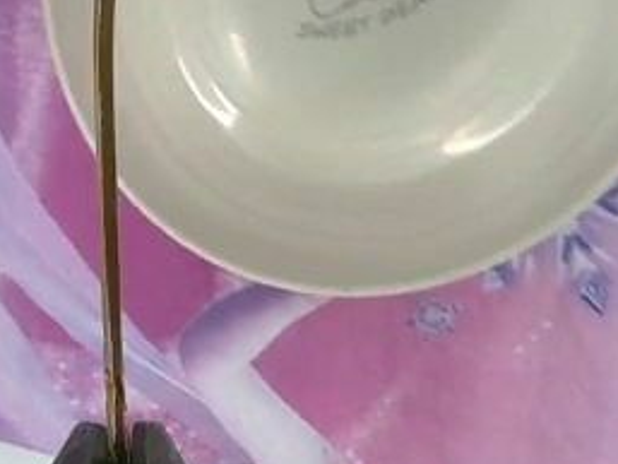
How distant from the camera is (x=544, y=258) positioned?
0.292 meters

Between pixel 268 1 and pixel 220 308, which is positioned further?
pixel 220 308

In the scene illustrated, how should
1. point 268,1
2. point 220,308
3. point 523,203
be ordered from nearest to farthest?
1. point 523,203
2. point 268,1
3. point 220,308

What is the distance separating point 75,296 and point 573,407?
0.180 metres

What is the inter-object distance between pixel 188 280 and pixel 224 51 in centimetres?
8.0

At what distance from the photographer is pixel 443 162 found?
0.294 metres

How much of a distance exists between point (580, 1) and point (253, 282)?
5.16 inches

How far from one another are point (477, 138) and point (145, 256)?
0.124 m

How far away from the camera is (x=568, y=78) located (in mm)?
280

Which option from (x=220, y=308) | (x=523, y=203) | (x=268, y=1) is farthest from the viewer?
(x=220, y=308)

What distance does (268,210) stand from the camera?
0.312 m

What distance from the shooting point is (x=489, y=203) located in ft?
0.933

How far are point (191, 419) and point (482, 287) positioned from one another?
116 mm

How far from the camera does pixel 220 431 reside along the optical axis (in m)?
0.340

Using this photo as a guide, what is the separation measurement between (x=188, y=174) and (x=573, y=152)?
11.9cm

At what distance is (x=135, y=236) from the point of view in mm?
340

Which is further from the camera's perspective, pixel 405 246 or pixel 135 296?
pixel 135 296

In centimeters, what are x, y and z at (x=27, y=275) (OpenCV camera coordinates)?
(-11.1, 1.7, 36.0)

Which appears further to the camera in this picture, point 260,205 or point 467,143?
point 260,205

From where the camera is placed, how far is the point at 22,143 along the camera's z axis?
351mm

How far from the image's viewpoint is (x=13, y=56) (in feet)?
1.137

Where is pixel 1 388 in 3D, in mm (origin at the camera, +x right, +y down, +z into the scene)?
(-127, 64, 373)

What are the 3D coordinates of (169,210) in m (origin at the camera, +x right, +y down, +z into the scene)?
(-0.046, -0.007, 0.308)
